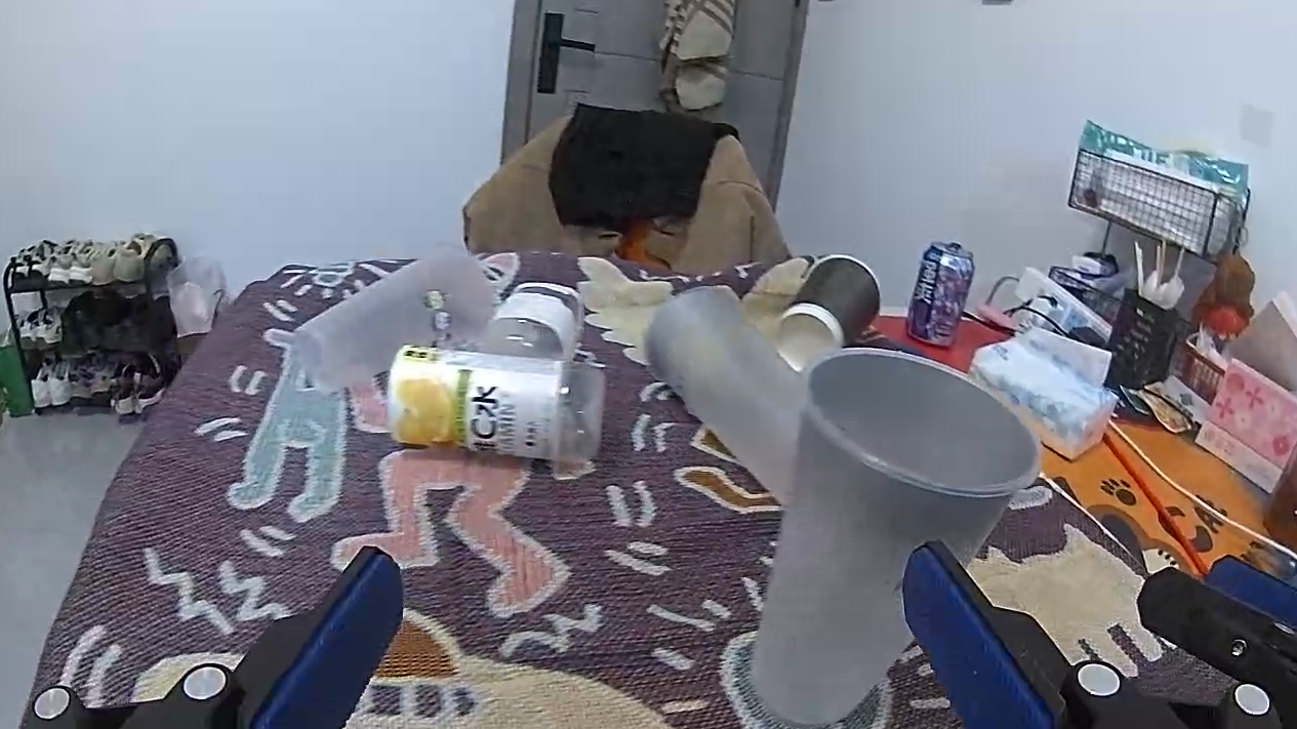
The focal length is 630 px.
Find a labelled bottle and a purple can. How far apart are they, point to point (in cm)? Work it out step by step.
Labelled bottle: pixel (464, 399), depth ≈ 36.1 cm
Purple can: pixel (948, 265), depth ≈ 64.5 cm
Gap in the image plane ≈ 46.5 cm
Depth gap = 64.5 - 36.1 = 28.4 cm
Distance = √(gap in the image plane² + depth gap²) = √(46.5² + 28.4²) = 54.5 cm
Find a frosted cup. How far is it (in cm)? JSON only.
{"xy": [915, 427], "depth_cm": 22.9}
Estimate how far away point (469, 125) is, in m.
1.659
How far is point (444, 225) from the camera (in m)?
1.777
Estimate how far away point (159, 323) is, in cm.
143.1
